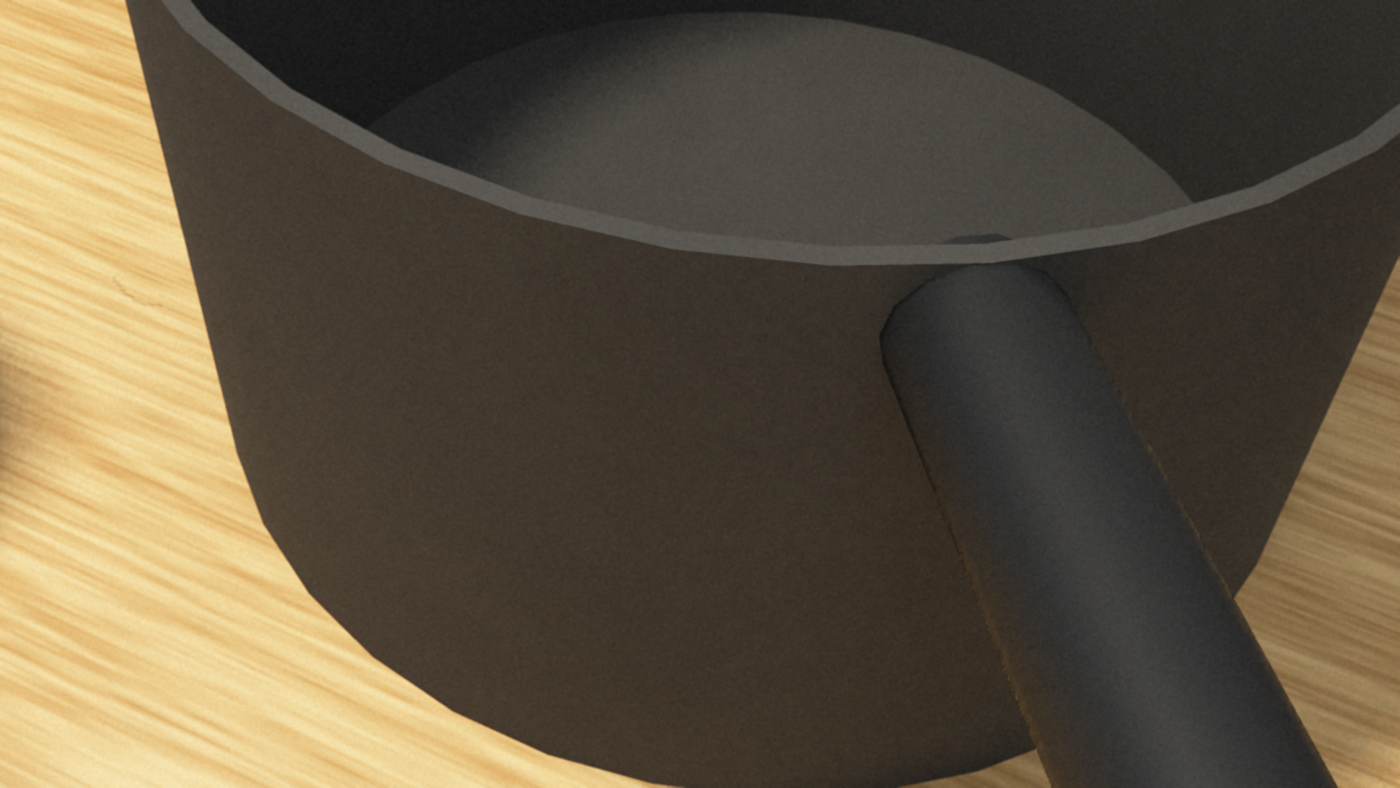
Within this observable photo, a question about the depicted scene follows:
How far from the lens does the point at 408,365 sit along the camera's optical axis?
0.25 meters

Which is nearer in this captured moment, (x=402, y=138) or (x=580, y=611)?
(x=580, y=611)

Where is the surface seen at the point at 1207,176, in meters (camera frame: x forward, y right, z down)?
(0.382, 0.099, -0.042)

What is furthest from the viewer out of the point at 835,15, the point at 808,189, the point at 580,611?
the point at 835,15

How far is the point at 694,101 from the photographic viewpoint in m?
0.40

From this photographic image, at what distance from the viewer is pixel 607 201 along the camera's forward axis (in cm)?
38.2

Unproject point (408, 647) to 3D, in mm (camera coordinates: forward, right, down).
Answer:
(302, -45, 39)

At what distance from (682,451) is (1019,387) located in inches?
2.15

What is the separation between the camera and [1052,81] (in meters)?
0.41

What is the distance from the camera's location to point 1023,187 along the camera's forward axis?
39.0cm

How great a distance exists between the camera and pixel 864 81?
1.345 feet

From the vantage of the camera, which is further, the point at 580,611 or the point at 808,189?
the point at 808,189

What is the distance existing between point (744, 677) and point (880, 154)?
15.2cm

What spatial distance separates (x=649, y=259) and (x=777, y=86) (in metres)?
0.20

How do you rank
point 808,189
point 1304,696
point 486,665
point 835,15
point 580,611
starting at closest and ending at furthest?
1. point 580,611
2. point 486,665
3. point 1304,696
4. point 808,189
5. point 835,15

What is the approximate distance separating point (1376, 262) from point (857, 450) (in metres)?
0.08

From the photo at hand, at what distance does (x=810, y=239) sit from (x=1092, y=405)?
7.33 inches

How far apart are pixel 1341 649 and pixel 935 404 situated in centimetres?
14.9

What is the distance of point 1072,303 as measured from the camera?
0.728ft

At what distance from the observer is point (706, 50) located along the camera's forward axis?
415 mm

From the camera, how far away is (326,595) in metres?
0.31

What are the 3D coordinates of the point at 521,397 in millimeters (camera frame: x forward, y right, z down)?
(239, -22, 0)
